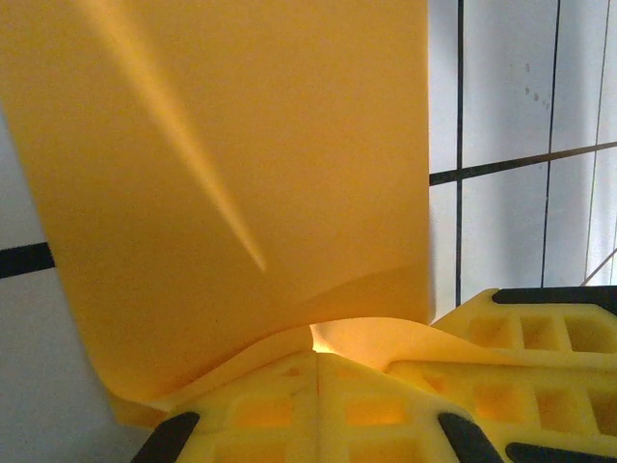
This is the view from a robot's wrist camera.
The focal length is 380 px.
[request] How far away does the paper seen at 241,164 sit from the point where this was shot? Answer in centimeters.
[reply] 7.6 centimeters.
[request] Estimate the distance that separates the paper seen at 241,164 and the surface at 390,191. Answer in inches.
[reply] 2.0 inches.
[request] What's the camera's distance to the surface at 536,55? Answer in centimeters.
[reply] 17.4 centimeters.
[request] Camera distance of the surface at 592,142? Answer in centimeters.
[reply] 25.8 centimeters.
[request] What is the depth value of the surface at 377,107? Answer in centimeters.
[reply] 10.2 centimeters.
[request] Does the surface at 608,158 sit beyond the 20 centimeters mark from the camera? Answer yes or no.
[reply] Yes.
